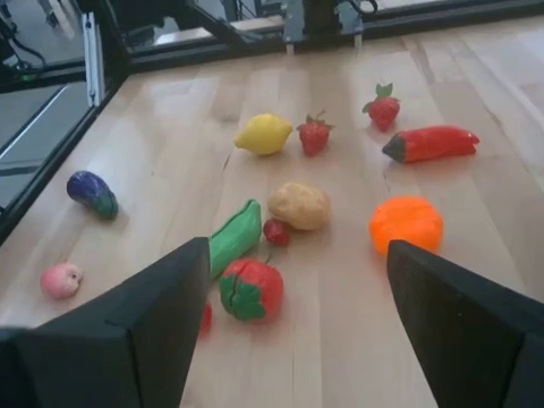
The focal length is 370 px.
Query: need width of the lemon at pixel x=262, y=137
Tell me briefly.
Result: Measured across, the lemon at pixel x=262, y=137 comes to 4.5 centimetres.
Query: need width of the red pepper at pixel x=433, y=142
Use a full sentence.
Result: Measured across, the red pepper at pixel x=433, y=142 comes to 3.1 centimetres.
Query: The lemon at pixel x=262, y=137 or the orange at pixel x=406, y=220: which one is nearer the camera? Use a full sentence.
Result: Weighing the lemon at pixel x=262, y=137 against the orange at pixel x=406, y=220 for camera distance, the nearer is the orange.
